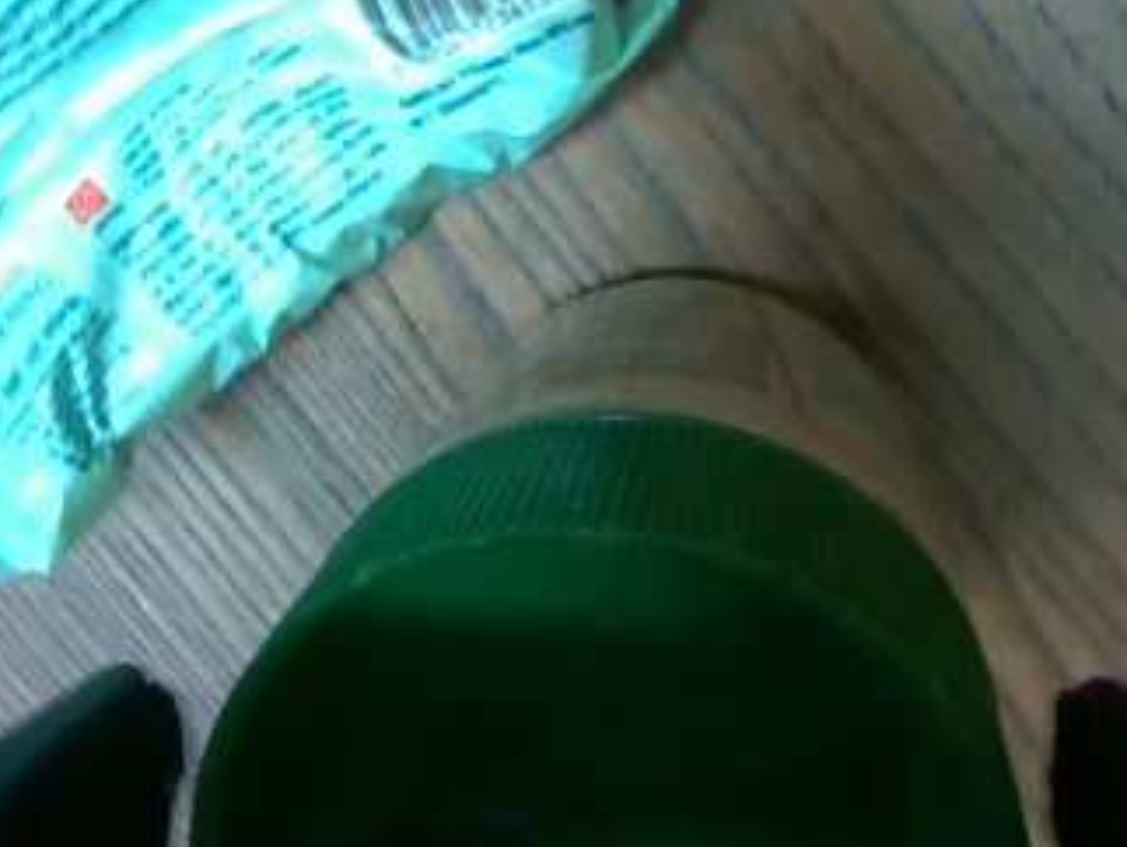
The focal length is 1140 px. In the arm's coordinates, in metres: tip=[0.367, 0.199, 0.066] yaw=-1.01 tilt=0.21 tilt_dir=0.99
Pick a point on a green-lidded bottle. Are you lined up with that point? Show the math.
Green-lidded bottle: pixel (607, 726)
Spot straight below the gripper: (638, 734)
Error right in the image ≈ -0.001 m
Error up in the image ≈ 0.010 m
Image right, in the arm's axes = (cos(yaw), sin(yaw)) = (cos(-1.01), sin(-1.01)) = (0.532, -0.847)
Image up, in the arm's axes = (-sin(yaw), cos(yaw)) = (0.847, 0.532)
Move = error right × image right + error up × image up = -0.001 × (0.532, -0.847) + 0.010 × (0.847, 0.532) = (0.008, 0.006) m
Goal = tip + move = (0.367, 0.199) + (0.008, 0.006) = (0.375, 0.205) m
Length of the move = √(0.008² + 0.006²) = 0.010 m
Lined up (within 0.02 m)? 0.010 < 0.02, so yes
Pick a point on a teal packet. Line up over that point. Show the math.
Teal packet: pixel (257, 22)
Spot straight below the gripper: (638, 734)
Error right in the image ≈ -0.050 m
Error up in the image ≈ 0.058 m
Image right, in the arm's axes = (cos(yaw), sin(yaw)) = (cos(-1.01), sin(-1.01)) = (0.532, -0.847)
Image up, in the arm's axes = (-sin(yaw), cos(yaw)) = (0.847, 0.532)
Move = error right × image right + error up × image up = -0.050 × (0.532, -0.847) + 0.058 × (0.847, 0.532) = (0.023, 0.073) m
Goal = tip + move = (0.367, 0.199) + (0.023, 0.073) = (0.390, 0.272) m
Length of the move = √(0.023² + 0.073²) = 0.077 m
Already lined up (within 0.02 m)? 0.077 ≥ 0.02, so no
